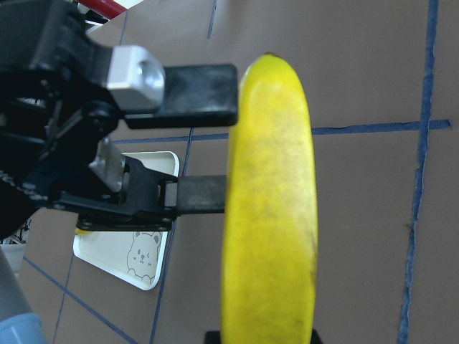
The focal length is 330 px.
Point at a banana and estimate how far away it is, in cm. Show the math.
Pixel: (270, 236)
Endpoints: (227, 198), (316, 201)
Span in the image = √((316 - 227)² + (201 - 198)²) = 89 px
Physical span ≈ 3.4 cm
Distance = focal length × physical span / span in the image = 330 × 3.4 / 89 = 12.6 cm
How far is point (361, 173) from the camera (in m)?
0.393
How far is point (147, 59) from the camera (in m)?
0.125
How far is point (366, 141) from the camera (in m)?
0.396
